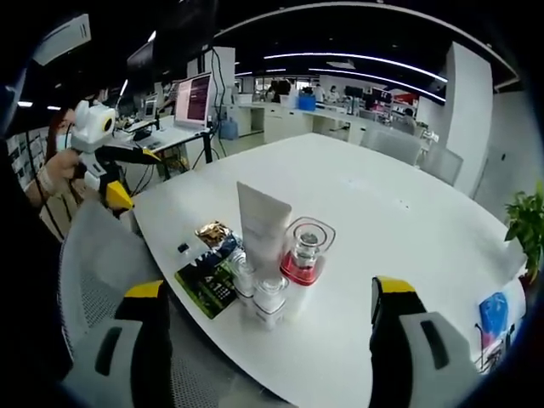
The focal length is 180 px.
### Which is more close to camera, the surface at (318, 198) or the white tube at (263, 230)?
Pretty sure it's the white tube at (263, 230).

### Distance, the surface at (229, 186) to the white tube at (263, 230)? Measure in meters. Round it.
Close to 0.39 m.

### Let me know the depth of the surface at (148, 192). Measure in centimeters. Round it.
About 50 cm.

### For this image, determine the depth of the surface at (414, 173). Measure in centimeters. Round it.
The depth is 71 cm.

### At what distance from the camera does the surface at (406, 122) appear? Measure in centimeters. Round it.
Roughly 261 cm.

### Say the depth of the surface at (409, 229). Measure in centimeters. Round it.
It's 37 cm away.

